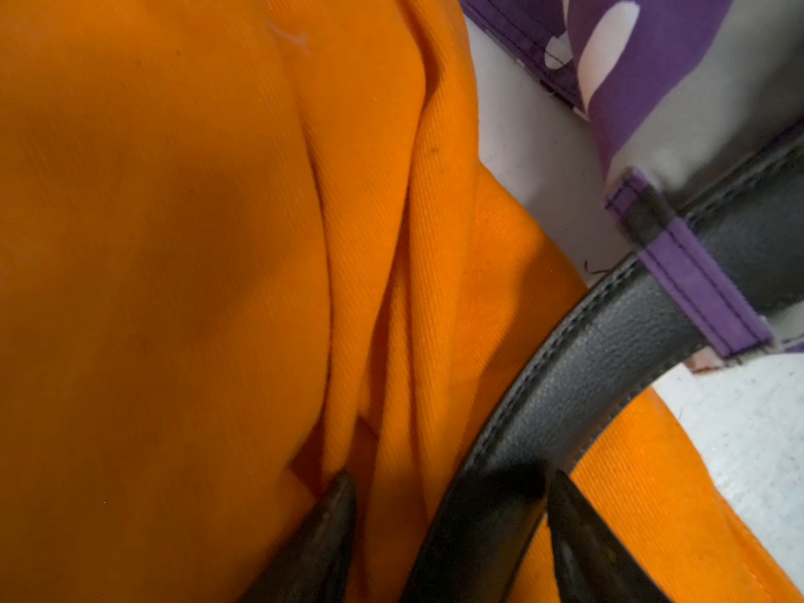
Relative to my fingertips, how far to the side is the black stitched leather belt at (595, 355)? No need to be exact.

Right: 4 centimetres

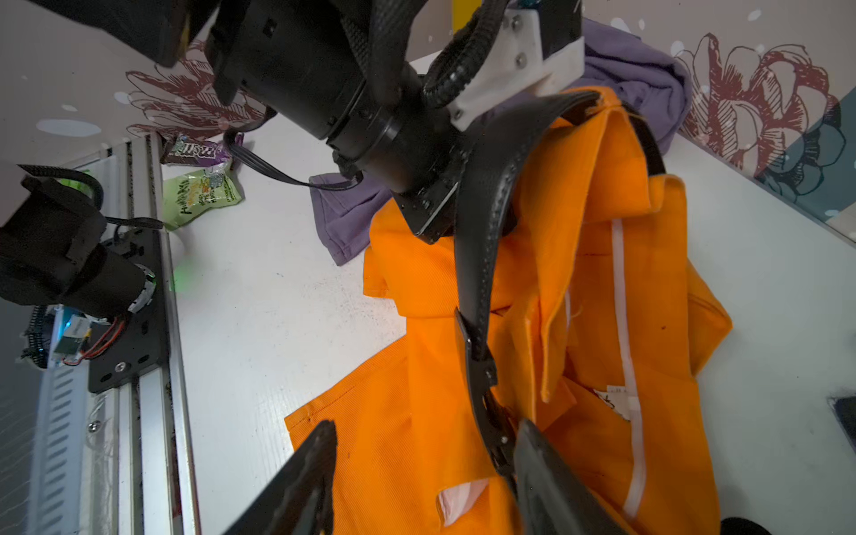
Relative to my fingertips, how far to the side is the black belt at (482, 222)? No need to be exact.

Right: 2 centimetres

